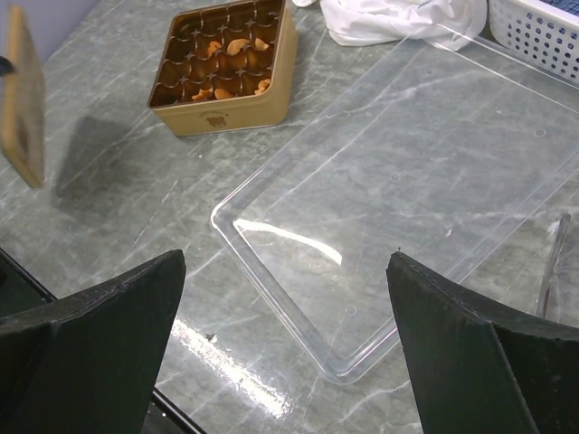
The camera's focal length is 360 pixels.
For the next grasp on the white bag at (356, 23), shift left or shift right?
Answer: To grasp the white bag at (356, 23), the jaws have to slide right.
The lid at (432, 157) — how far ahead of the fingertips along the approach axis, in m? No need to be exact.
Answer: Measured along the approach axis, the fingertips are short of the lid at (432, 157) by 0.21m.
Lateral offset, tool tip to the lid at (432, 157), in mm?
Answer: The TCP must translate sideways to align with the lid at (432, 157), by 152mm to the right.
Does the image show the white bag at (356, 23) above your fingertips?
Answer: Yes.
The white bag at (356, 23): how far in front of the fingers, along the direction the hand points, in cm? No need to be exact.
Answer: Measured along the approach axis, the fingertips are short of the white bag at (356, 23) by 42cm.
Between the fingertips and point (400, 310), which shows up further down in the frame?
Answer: Point (400, 310) is further down in the frame.
